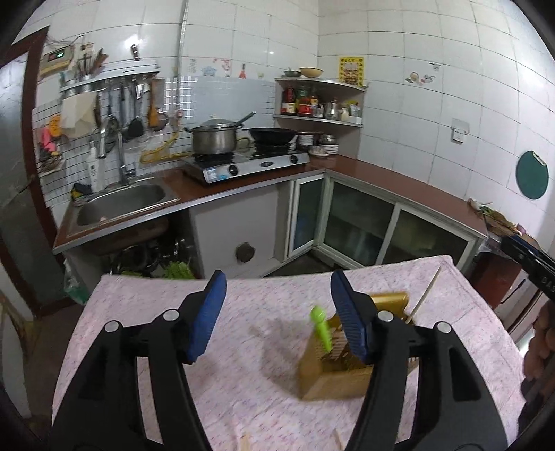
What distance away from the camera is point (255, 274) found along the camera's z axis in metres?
1.38

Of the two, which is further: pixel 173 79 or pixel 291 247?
pixel 291 247

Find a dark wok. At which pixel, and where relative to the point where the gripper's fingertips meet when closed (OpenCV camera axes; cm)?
(274, 133), offset (-1.9, -56.2, 108.1)

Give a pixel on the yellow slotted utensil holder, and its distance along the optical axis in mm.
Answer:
[333, 376], 181 mm

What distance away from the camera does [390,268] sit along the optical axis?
1.735 feet

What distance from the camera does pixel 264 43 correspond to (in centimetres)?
124.7

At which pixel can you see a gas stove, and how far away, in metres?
(246, 164), 1.037 metres

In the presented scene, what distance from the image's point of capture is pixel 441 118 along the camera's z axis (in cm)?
109.6

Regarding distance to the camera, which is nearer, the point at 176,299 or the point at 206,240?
the point at 176,299

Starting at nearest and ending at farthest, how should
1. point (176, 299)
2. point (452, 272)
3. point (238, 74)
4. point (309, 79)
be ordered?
point (176, 299) < point (452, 272) < point (238, 74) < point (309, 79)

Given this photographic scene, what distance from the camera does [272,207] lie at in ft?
4.21

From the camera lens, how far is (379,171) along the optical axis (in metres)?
1.47

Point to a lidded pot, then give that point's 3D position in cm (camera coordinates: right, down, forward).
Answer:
(215, 137), at (-30.8, -41.8, 97.3)

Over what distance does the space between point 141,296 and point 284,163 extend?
1.02 meters

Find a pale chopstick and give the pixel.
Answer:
[426,294]

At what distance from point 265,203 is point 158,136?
0.78 meters

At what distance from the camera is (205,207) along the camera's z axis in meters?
0.93

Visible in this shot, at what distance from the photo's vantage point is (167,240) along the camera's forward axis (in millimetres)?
1218

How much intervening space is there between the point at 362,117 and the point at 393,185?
30.73 inches

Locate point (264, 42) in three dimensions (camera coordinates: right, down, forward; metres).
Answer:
(-0.099, -1.404, 1.247)

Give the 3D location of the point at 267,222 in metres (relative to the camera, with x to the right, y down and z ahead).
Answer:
(-0.058, 0.005, 1.308)

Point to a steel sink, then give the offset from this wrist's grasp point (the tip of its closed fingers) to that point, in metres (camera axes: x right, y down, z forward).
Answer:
[121, 203], offset (-0.742, -0.123, 0.691)

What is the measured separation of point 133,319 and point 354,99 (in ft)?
6.55
